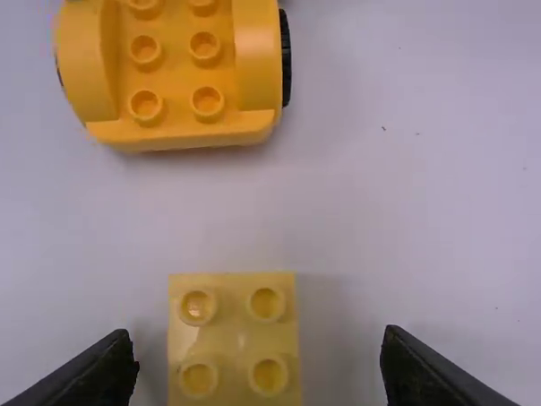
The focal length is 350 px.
Question: What's the horizontal offset of the pale yellow two-by-two-stud block located at (234, 354) from the tool tip in this view? Answer in cm. Tell me briefly.
Answer: Estimate: 0.6 cm left.

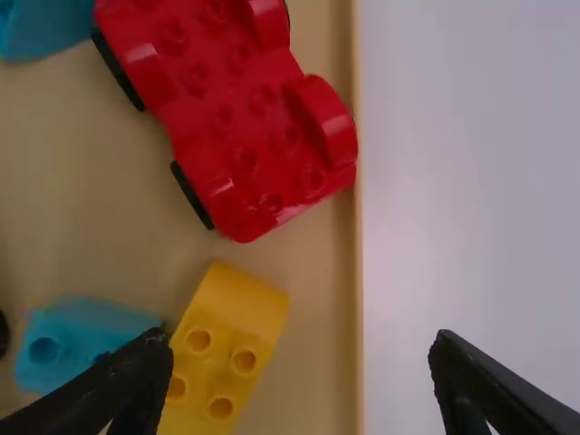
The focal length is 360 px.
Question: What's the horizontal offset of the yellow studded block located at (222, 353) from the tool tip in this view? Answer in cm. Tell me briefly.
Answer: Estimate: 2.5 cm left.

